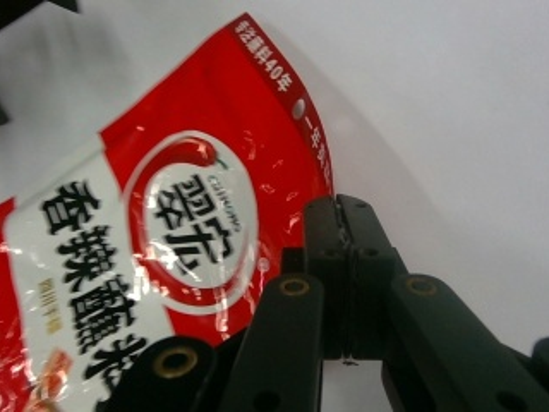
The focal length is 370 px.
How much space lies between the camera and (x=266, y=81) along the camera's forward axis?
6.53 inches

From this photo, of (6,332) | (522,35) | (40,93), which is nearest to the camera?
(522,35)

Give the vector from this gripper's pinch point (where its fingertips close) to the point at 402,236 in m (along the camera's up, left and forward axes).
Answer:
(-0.002, -0.029, 0.021)

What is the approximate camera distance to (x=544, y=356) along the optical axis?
54mm

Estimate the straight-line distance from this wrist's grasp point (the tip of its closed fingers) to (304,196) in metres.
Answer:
0.033

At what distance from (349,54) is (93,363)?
167 millimetres

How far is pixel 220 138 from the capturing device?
167mm

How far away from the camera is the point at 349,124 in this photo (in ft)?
0.505

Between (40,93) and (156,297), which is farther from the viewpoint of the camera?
(40,93)

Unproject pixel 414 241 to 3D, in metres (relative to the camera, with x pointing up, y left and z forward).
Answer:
(-0.013, -0.050, 0.130)

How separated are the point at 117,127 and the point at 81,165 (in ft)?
0.087

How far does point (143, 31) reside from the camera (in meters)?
0.221

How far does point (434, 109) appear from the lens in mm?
142

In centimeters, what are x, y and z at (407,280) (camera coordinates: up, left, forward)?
(-1.5, -2.7, 7.4)

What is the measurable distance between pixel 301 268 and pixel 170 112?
12.6 centimetres

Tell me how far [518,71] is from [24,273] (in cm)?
22.6

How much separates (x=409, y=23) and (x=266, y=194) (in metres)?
0.098

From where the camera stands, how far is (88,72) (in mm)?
228

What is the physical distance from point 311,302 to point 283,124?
3.97 inches

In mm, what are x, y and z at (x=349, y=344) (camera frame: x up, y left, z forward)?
(-31, -17, 81)

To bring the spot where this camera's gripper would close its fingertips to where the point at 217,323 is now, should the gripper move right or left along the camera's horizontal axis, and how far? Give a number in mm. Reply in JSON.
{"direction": "left", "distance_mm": 39}

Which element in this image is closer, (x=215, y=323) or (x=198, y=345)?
(x=198, y=345)

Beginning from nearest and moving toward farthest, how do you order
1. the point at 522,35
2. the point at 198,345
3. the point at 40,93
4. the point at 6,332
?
1. the point at 198,345
2. the point at 522,35
3. the point at 6,332
4. the point at 40,93

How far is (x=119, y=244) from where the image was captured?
0.171m

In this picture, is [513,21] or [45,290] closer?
[513,21]

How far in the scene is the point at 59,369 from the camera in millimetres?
154

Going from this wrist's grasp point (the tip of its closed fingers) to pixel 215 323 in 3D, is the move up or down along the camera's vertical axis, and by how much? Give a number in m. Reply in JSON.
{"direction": "down", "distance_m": 0.036}
